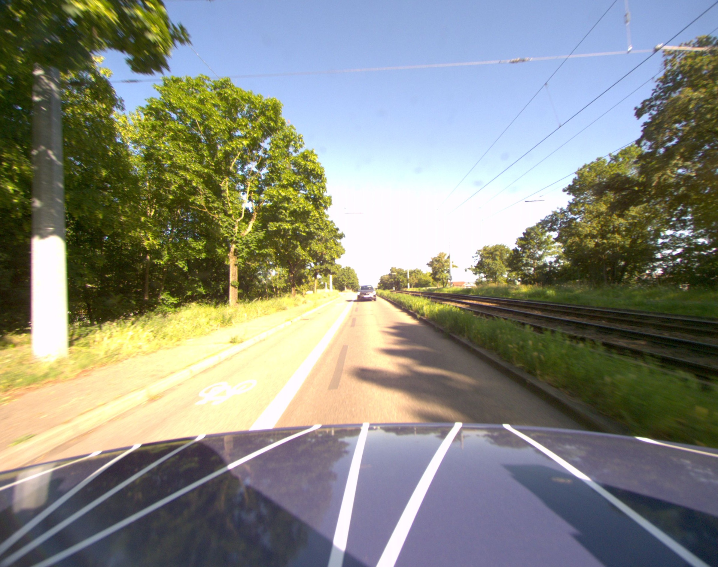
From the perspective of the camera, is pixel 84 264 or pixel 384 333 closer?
pixel 384 333

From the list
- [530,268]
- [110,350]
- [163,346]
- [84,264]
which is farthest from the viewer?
[530,268]

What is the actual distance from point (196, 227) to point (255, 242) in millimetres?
8159

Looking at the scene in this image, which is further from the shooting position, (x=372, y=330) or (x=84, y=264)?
(x=84, y=264)

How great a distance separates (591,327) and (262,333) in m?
10.5

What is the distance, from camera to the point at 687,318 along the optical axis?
829 cm

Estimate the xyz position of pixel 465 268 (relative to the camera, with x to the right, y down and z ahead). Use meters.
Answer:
(23.16, -3.21, 58.97)

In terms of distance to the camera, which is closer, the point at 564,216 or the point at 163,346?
the point at 163,346

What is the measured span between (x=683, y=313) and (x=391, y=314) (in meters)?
10.8

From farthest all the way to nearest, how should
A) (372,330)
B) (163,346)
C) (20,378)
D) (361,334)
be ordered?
1. (372,330)
2. (361,334)
3. (163,346)
4. (20,378)

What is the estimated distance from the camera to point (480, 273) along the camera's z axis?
53993mm

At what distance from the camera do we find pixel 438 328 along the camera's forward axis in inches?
352

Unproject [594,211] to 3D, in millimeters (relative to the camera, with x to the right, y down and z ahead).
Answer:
(21609, -6636, 24606)

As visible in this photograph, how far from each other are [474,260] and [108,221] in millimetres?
61260

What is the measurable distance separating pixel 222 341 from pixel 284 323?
3.74 metres

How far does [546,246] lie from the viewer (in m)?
37.0

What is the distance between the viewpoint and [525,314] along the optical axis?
36.9ft

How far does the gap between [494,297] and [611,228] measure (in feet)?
63.1

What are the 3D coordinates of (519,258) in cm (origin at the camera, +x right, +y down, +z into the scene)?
(2360, -362, 3946)

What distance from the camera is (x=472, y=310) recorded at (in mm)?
13968

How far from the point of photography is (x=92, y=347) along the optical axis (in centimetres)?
654

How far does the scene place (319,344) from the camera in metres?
8.01

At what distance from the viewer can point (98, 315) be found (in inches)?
502
